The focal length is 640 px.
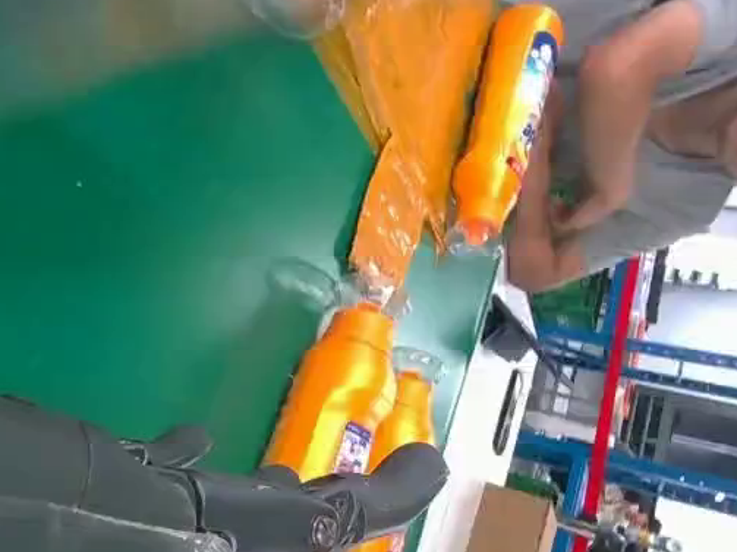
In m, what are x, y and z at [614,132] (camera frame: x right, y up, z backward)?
(0.317, 0.186, -0.881)

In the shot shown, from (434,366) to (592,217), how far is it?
1.589 ft

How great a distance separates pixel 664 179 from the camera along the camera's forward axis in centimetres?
95.5

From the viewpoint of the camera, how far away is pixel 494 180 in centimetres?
69.5

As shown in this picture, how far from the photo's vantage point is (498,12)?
2.607 feet

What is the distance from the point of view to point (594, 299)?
298.2 cm

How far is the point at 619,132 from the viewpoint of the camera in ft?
2.89

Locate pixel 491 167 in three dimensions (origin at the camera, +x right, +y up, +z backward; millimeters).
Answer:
(126, 113, -695)

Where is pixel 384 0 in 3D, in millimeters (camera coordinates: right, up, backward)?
(11, 226, -535)

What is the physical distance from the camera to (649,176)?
95.7 cm

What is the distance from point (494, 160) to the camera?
2.281ft

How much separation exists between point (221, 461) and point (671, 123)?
0.76 metres

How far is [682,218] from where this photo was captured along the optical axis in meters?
1.00

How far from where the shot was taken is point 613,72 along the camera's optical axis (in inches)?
32.42
